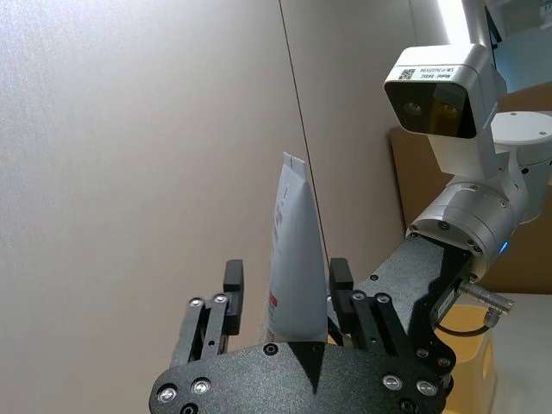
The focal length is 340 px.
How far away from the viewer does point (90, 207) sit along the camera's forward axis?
15.09 inches

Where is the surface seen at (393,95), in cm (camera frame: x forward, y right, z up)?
(17.6, 6.2, 5.9)

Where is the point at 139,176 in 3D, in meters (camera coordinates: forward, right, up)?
(0.433, -0.174, 0.041)

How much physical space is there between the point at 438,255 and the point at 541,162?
123 mm

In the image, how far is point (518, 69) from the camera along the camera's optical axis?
13.620 ft

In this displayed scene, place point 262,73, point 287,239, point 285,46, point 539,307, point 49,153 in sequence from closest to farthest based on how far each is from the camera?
point 287,239 < point 49,153 < point 262,73 < point 285,46 < point 539,307

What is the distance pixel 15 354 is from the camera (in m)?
0.317

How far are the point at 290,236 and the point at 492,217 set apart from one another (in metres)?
0.167

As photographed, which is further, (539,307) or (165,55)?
(539,307)

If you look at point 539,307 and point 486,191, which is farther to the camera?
point 539,307

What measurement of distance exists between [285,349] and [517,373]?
2.111 feet

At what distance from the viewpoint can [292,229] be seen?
0.133 metres

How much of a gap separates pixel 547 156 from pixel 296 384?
0.265 metres

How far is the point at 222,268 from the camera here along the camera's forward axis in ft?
1.695

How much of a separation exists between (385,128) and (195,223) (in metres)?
0.778

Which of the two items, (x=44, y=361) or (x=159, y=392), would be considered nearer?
(x=159, y=392)

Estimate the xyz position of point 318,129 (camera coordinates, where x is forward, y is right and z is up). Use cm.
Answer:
(76.7, 9.8, 17.7)

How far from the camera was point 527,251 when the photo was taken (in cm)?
83.9

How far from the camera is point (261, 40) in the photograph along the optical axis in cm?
65.2

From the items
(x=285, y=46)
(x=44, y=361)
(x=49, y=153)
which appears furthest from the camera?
(x=285, y=46)

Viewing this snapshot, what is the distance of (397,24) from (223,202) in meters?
1.137

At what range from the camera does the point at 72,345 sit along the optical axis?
0.353 m

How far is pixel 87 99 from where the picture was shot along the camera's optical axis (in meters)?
0.395
